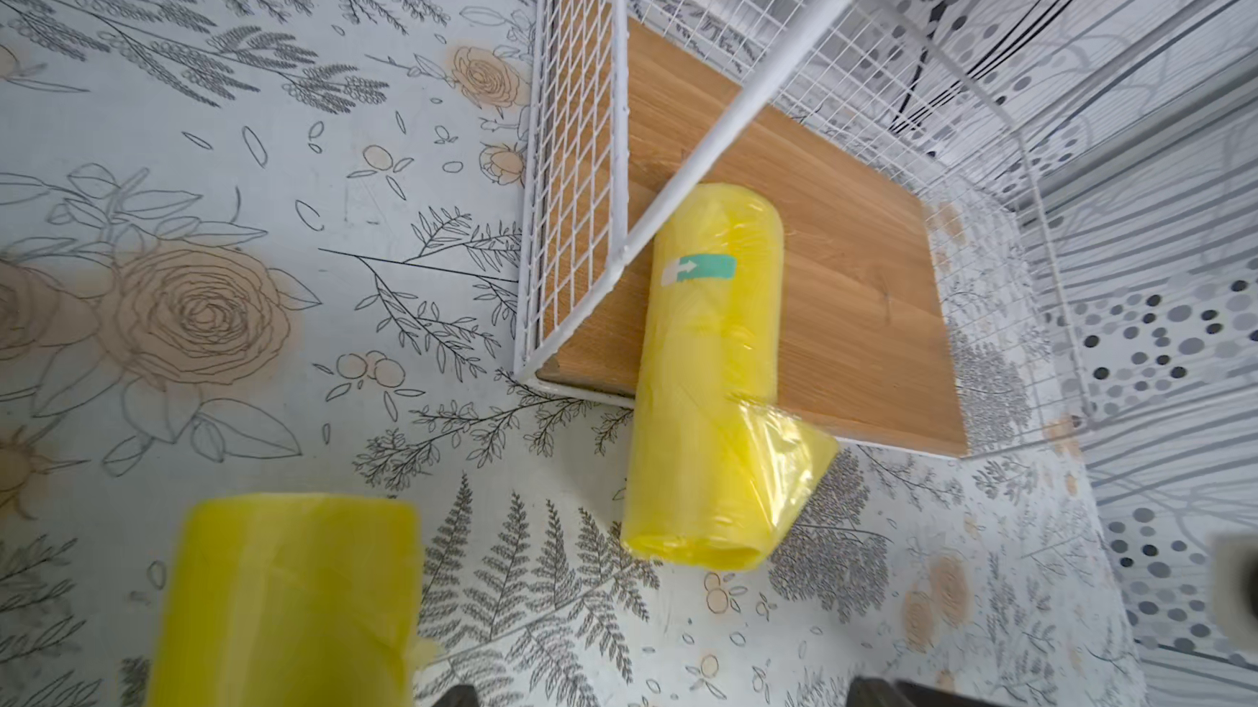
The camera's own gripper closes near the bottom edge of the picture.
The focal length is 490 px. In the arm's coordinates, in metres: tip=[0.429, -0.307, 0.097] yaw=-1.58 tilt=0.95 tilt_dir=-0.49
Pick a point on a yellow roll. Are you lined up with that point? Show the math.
Yellow roll: pixel (726, 464)
Where the gripper would land, going straight down: (521, 661)
Error right in the picture ≈ 0.041 m
Error up in the picture ≈ 0.055 m
Picture right, in the arm's axes = (cos(yaw), sin(yaw)) = (cos(-1.58), sin(-1.58)) = (-0.009, -1.000)
Picture up, in the arm's axes = (-sin(yaw), cos(yaw)) = (1.000, -0.009)
Move = error right × picture right + error up × picture up = 0.041 × (-0.009, -1.000) + 0.055 × (1.000, -0.009) = (0.055, -0.041) m
New position = tip + move = (0.429, -0.307) + (0.055, -0.041) = (0.484, -0.348) m
Length of the move = √(0.055² + (-0.041)²) = 0.069 m
Lined up (within 0.02 m)? 0.069 ≥ 0.02, so no
